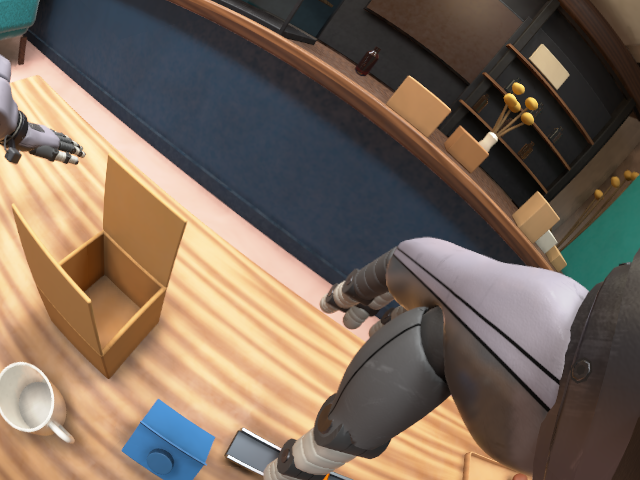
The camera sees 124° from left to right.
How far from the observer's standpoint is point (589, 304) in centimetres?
3.8

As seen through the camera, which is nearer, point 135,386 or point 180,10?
point 135,386

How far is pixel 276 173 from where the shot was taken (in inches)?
69.21

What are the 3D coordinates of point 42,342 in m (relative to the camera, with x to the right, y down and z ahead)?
(-0.489, 0.180, 0.335)

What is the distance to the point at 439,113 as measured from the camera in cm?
141.4

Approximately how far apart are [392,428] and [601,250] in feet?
9.289

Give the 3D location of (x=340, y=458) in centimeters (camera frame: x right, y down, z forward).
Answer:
(0.7, 7.7, 8.4)

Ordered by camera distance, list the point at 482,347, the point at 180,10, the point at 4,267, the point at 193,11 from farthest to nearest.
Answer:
the point at 180,10
the point at 193,11
the point at 4,267
the point at 482,347

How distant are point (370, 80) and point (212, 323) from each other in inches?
82.58

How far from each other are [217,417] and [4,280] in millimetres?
504

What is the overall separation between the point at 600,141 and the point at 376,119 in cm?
257.0

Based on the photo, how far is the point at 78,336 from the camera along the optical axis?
30.4 centimetres

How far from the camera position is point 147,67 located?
1604mm

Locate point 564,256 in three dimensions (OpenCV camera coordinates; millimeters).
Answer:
(2263, 153, 2086)

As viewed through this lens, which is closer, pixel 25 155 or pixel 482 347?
pixel 482 347

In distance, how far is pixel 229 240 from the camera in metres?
1.789

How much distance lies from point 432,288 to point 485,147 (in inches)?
75.55

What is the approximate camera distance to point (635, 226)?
4.586 feet

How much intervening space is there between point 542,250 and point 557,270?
0.734ft

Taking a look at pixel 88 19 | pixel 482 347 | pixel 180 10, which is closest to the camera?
pixel 482 347

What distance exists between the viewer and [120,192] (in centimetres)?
34.6

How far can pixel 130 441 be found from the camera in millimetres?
236
